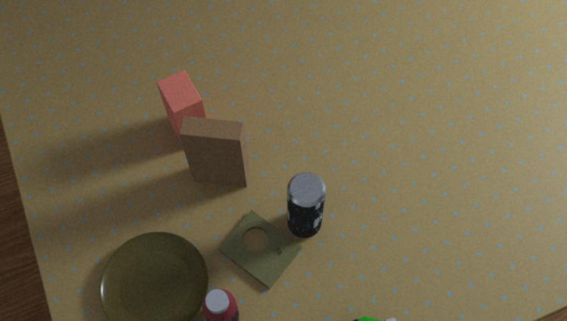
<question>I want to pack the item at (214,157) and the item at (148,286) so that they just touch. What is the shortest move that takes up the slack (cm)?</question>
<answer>9.7</answer>
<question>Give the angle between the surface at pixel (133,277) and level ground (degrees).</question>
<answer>0</answer>
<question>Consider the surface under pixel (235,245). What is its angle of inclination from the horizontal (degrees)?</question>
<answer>0</answer>
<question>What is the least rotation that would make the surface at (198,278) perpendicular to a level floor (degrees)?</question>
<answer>67</answer>
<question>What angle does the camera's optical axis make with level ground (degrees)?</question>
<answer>64</answer>
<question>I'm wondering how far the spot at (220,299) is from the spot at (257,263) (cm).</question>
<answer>12.4</answer>
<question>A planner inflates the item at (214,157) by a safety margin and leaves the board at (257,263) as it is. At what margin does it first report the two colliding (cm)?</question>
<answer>4.2</answer>
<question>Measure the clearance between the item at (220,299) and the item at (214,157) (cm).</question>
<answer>18.5</answer>
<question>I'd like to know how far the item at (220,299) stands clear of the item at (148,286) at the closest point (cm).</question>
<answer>0.9</answer>
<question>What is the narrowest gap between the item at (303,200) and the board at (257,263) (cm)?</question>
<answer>0.9</answer>
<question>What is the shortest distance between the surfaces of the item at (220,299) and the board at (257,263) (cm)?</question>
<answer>4.9</answer>
